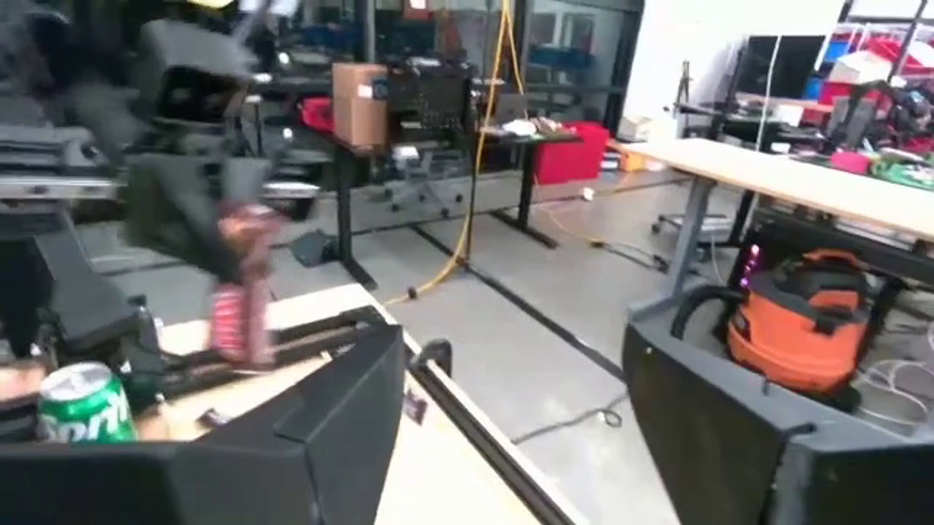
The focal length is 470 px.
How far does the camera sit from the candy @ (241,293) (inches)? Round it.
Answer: 10 inches
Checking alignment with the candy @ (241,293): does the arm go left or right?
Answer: left
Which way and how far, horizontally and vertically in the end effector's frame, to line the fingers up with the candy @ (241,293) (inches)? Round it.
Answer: 5 inches left, 2 inches down
